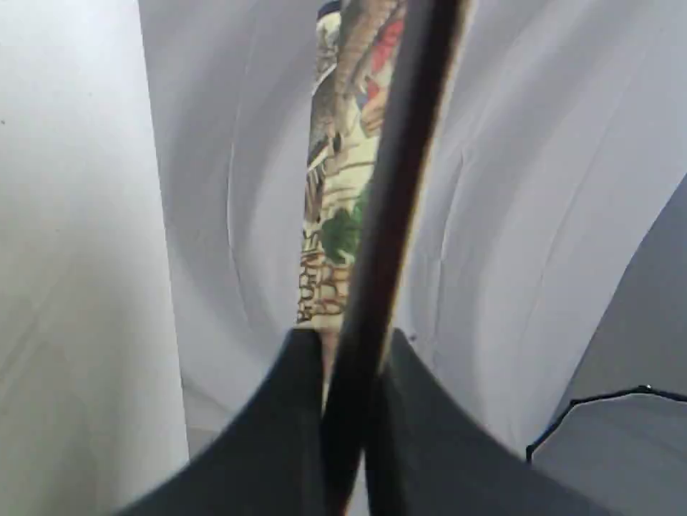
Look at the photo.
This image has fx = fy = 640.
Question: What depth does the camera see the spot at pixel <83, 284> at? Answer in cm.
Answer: The depth is 36.8cm.

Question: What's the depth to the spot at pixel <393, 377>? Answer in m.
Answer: 0.098m.

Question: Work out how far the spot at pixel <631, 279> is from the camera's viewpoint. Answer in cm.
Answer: Estimated at 175.8cm.

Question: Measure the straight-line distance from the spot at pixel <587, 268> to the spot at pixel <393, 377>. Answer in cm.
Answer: I get 158.1cm.

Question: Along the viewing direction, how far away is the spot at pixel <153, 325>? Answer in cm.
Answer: Roughly 51.5cm.

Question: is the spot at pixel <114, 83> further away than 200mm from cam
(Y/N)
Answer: Y

